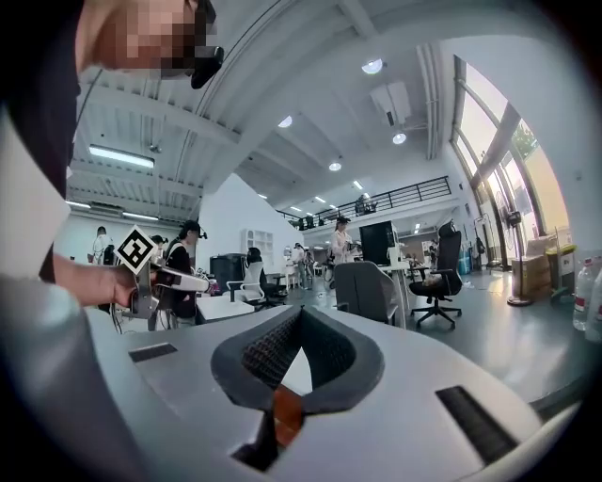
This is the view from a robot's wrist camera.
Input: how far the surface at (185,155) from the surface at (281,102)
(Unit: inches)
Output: 75.2 in
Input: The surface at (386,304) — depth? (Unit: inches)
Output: 30.7 in
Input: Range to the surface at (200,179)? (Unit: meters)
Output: 2.590 m
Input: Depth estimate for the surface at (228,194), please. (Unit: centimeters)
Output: 374.1 cm
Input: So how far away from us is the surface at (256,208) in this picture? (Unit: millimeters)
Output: 4573 mm
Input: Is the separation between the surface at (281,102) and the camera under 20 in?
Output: No
